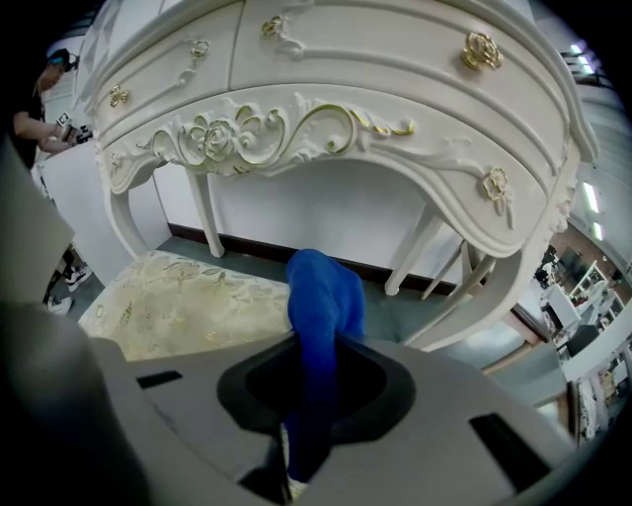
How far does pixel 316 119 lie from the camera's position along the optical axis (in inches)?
3.51

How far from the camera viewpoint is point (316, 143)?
0.101 metres

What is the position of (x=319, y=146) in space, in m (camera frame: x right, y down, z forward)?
(0.001, -0.087, 0.102)

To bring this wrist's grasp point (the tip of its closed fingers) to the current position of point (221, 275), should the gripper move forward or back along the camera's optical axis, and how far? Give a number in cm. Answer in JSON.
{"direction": "forward", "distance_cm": 4.1}

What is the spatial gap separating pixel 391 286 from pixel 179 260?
0.731 m

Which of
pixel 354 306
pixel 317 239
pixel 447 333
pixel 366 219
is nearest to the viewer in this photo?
pixel 354 306

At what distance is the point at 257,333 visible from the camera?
10.5 centimetres

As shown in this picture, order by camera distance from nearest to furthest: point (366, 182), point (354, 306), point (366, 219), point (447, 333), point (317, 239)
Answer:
1. point (354, 306)
2. point (447, 333)
3. point (366, 182)
4. point (366, 219)
5. point (317, 239)

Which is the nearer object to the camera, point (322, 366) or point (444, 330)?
point (322, 366)

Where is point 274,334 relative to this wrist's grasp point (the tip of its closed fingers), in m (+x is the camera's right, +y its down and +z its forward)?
(-0.028, 0.008, 0.001)

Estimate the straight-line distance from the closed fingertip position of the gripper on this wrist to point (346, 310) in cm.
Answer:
3.2

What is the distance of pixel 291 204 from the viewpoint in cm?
58.7

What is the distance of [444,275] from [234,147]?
2.805 feet

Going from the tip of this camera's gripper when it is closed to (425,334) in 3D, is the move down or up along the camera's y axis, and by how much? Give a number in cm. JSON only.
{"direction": "down", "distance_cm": 15.3}

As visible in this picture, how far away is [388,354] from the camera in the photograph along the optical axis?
0.221ft

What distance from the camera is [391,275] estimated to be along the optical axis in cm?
63.6

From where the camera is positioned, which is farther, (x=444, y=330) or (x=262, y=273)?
(x=262, y=273)

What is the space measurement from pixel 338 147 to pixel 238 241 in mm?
778

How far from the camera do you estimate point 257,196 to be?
584 mm

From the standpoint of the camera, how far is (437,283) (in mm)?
625

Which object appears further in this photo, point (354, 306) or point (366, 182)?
point (366, 182)

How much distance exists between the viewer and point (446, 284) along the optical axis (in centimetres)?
67.6

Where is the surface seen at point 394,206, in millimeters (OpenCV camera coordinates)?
(293, -195, 522)

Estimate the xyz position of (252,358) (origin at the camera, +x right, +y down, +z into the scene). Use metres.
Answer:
(-0.034, 0.052, 0.064)

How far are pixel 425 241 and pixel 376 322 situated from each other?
388 millimetres

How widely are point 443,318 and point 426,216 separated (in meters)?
0.339
